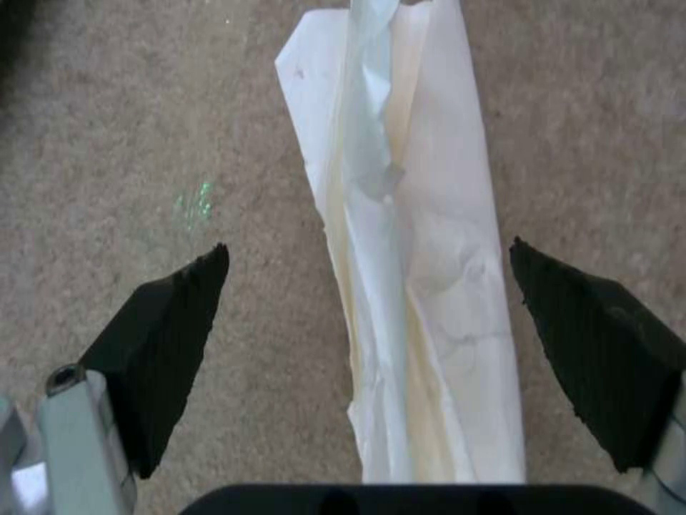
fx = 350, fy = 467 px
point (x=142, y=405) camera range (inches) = 3
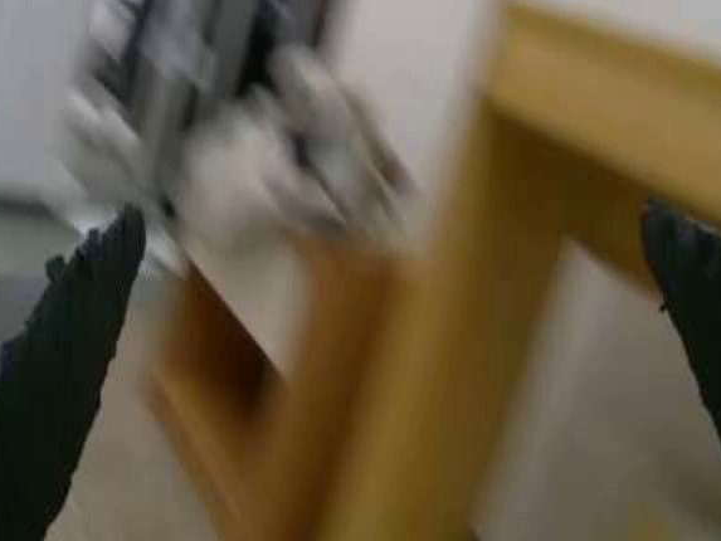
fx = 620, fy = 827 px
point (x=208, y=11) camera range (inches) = 79
